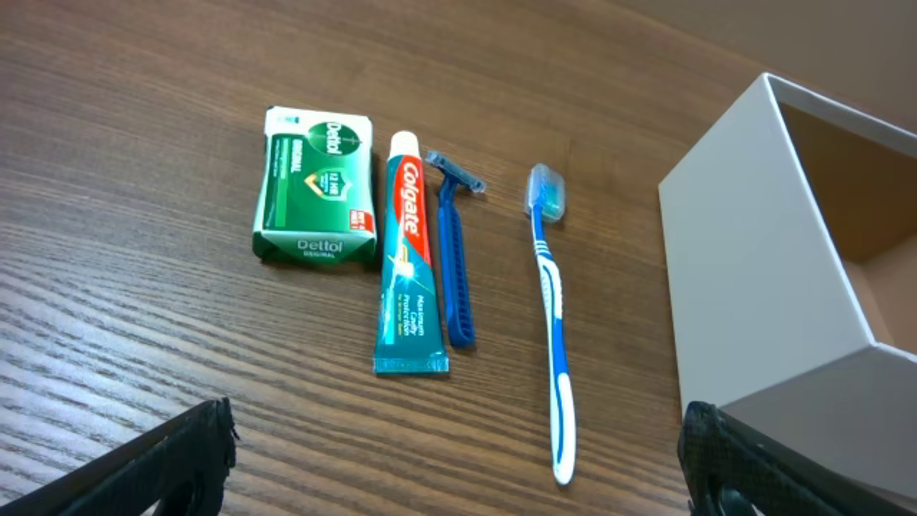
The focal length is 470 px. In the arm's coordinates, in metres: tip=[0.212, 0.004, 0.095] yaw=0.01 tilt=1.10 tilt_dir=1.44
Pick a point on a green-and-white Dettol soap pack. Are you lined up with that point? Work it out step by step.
Green-and-white Dettol soap pack: at (313, 215)
Spot straight below the gripper: (378, 501)
Offset right in the picture ≈ -0.047 m
Offset up in the picture ≈ 0.113 m
Picture right, in the arm's axes = (cos(yaw), sin(yaw)) = (cos(0.01), sin(0.01)) = (1.000, 0.010)
Picture up, in the arm's axes = (-sin(yaw), cos(yaw)) = (-0.010, 1.000)
Move = offset right * picture right + offset up * picture up = -0.047 * (1.000, 0.010) + 0.113 * (-0.010, 1.000) = (-0.048, 0.113) m
Target = tip + move = (0.212, 0.004) + (-0.048, 0.113) = (0.164, 0.117) m
Distance to move = sqrt((-0.048)^2 + 0.113^2) = 0.123 m
Lined up (within 0.02 m)? 0.123 >= 0.02, so no
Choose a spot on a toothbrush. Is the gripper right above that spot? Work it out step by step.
Toothbrush: at (546, 195)
Spot straight below the gripper: (378, 501)
Offset right in the picture ≈ 0.084 m
Offset up in the picture ≈ 0.175 m
Picture right, in the arm's axes = (cos(yaw), sin(yaw)) = (cos(0.01), sin(0.01)) = (1.000, 0.010)
Picture up, in the arm's axes = (-sin(yaw), cos(yaw)) = (-0.010, 1.000)
Move = offset right * picture right + offset up * picture up = 0.084 * (1.000, 0.010) + 0.175 * (-0.010, 1.000) = (0.082, 0.176) m
Target = tip + move = (0.212, 0.004) + (0.082, 0.176) = (0.294, 0.180) m
Distance to move = sqrt(0.082^2 + 0.176^2) = 0.194 m
Lined up (within 0.02 m)? 0.194 >= 0.02, so no
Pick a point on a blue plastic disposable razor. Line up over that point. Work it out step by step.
Blue plastic disposable razor: at (460, 323)
Spot straight below the gripper: (378, 501)
Offset right in the picture ≈ 0.031 m
Offset up in the picture ≈ 0.080 m
Picture right, in the arm's axes = (cos(yaw), sin(yaw)) = (cos(0.01), sin(0.01)) = (1.000, 0.010)
Picture up, in the arm's axes = (-sin(yaw), cos(yaw)) = (-0.010, 1.000)
Move = offset right * picture right + offset up * picture up = 0.031 * (1.000, 0.010) + 0.080 * (-0.010, 1.000) = (0.030, 0.080) m
Target = tip + move = (0.212, 0.004) + (0.030, 0.080) = (0.242, 0.084) m
Distance to move = sqrt(0.030^2 + 0.080^2) = 0.085 m
Lined up to begin with (within 0.02 m)? 0.085 >= 0.02, so no
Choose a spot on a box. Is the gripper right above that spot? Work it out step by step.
Box: at (788, 194)
Spot straight below the gripper: (378, 501)
Offset right in the picture ≈ 0.164 m
Offset up in the picture ≈ 0.123 m
Picture right, in the arm's axes = (cos(yaw), sin(yaw)) = (cos(0.01), sin(0.01)) = (1.000, 0.010)
Picture up, in the arm's axes = (-sin(yaw), cos(yaw)) = (-0.010, 1.000)
Move = offset right * picture right + offset up * picture up = 0.164 * (1.000, 0.010) + 0.123 * (-0.010, 1.000) = (0.163, 0.125) m
Target = tip + move = (0.212, 0.004) + (0.163, 0.125) = (0.375, 0.129) m
Distance to move = sqrt(0.163^2 + 0.125^2) = 0.205 m
Lined up (within 0.02 m)? 0.205 >= 0.02, so no
